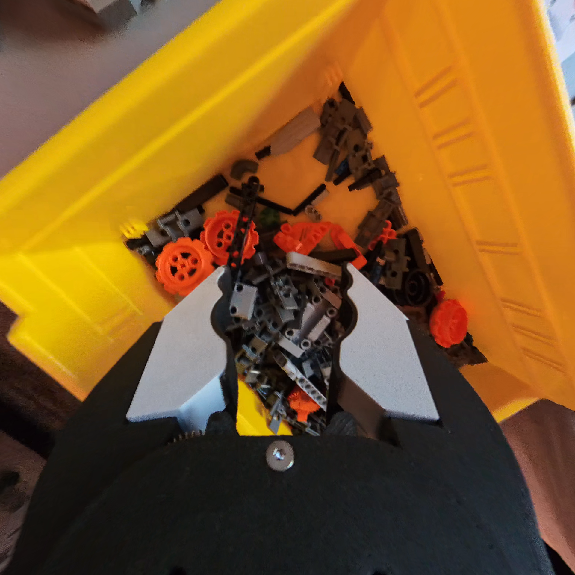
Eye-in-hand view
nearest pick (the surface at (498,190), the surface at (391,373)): the surface at (391,373)
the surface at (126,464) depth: 0.052 m
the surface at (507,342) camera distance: 0.187 m
